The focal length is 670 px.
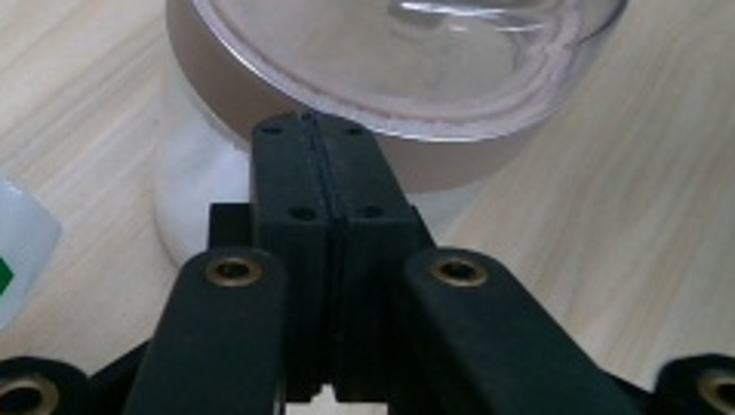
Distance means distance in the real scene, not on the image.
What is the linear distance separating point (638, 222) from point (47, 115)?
0.197 m

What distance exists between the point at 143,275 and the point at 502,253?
11.0 cm

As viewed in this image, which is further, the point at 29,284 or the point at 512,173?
the point at 512,173

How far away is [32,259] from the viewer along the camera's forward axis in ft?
0.324

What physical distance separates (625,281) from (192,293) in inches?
7.36

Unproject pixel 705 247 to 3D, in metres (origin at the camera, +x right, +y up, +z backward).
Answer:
(0.112, -0.013, -0.246)

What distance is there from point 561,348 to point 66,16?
0.203 meters

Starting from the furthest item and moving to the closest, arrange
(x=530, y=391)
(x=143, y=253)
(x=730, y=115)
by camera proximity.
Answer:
(x=730, y=115), (x=143, y=253), (x=530, y=391)

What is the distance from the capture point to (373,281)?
0.269 feet

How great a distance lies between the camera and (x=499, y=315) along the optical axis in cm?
6.9

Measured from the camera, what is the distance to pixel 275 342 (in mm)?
63

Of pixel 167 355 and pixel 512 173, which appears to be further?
pixel 512 173

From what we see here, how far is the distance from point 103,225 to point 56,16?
0.264 ft

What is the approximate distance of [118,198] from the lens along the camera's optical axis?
0.185 meters

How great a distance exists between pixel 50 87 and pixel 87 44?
21 millimetres

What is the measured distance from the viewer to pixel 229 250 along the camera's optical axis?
77 mm

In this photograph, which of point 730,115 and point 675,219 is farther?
point 730,115

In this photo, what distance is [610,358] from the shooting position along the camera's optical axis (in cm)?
21.2

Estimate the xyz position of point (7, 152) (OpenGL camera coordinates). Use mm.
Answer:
(-105, 16, -180)

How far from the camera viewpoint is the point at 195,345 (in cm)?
6.2

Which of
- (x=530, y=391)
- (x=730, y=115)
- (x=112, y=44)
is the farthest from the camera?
(x=730, y=115)

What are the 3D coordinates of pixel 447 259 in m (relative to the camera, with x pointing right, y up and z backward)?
(0.009, -0.006, -0.079)

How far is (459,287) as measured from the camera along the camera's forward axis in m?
0.074
